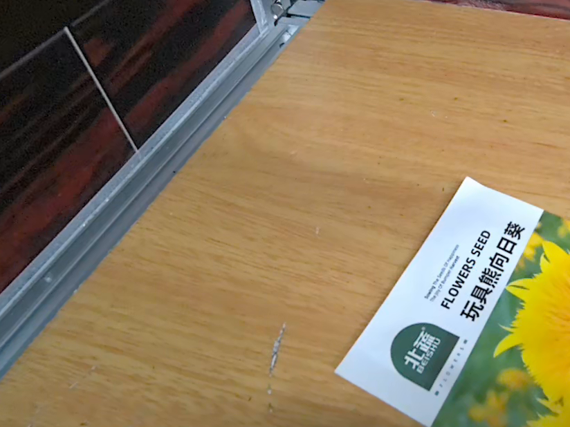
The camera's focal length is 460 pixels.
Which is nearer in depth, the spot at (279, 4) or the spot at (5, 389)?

The spot at (5, 389)

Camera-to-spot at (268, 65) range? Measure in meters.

0.367 m

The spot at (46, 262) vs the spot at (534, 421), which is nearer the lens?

The spot at (534, 421)

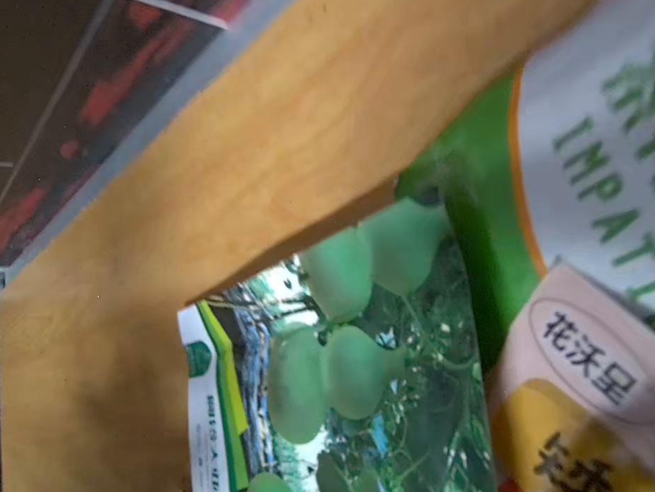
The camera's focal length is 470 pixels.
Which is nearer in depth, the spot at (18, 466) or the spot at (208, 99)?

The spot at (208, 99)

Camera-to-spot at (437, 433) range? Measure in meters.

0.109 m

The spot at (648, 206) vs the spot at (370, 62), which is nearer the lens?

The spot at (648, 206)

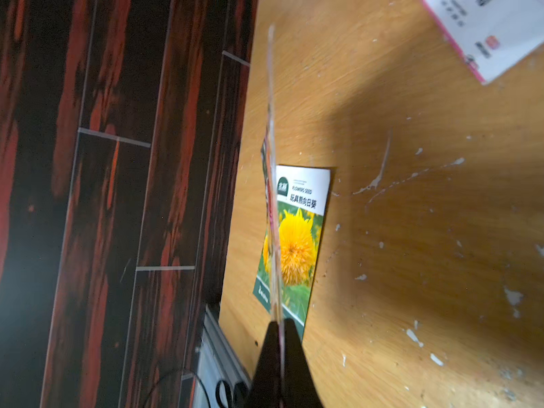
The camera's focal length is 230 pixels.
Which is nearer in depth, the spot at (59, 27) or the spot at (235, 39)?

The spot at (59, 27)

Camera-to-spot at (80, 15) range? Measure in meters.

0.391 m

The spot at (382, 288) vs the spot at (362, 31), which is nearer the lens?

The spot at (382, 288)

